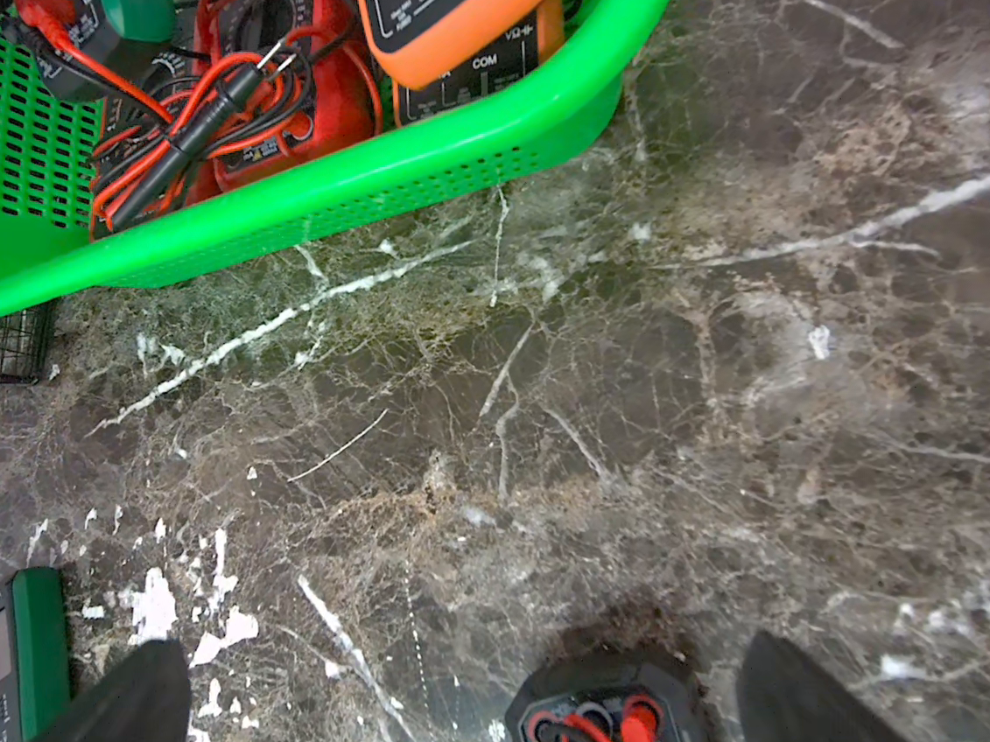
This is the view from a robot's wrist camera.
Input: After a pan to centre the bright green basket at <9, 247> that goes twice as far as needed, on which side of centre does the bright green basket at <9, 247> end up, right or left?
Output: right
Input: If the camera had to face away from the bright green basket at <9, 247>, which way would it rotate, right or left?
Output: right
